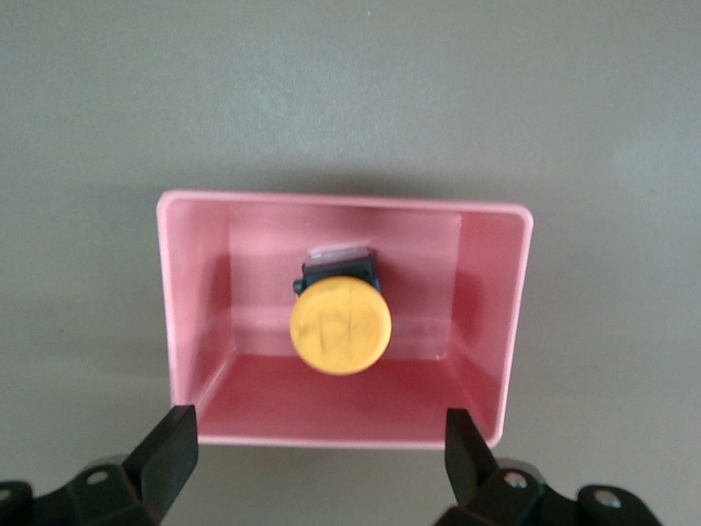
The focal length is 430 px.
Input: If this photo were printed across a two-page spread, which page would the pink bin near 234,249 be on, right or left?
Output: Left
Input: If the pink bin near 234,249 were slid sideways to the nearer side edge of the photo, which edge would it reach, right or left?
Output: Left
